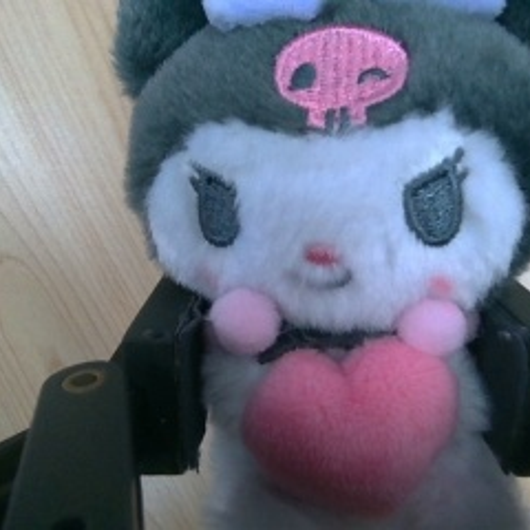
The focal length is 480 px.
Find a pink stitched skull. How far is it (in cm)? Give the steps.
Position in the image: (343, 65)
Edges: (302, 107), (379, 31)
Size in the image = √((379 − 302)² + (107 − 31)²) = 108 px
True size ≈ 1.5 cm
Distance from the camera = focal length × true size ÷ size in the image = 480 × 1.5 ÷ 108 = 6.7 cm
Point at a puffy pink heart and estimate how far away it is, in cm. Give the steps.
Position in the image: (350, 420)
Edges: (263, 381), (433, 457)
Size in the image = √((433 − 263)² + (457 − 381)²) = 186 px
True size ≈ 2.8 cm
Distance from the camera = focal length × true size ÷ size in the image = 480 × 2.8 ÷ 186 = 7.2 cm
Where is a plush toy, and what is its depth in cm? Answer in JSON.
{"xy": [352, 149], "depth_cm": 7.0}
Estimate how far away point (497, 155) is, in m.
0.072
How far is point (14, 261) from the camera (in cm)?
17.4
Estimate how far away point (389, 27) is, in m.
0.068
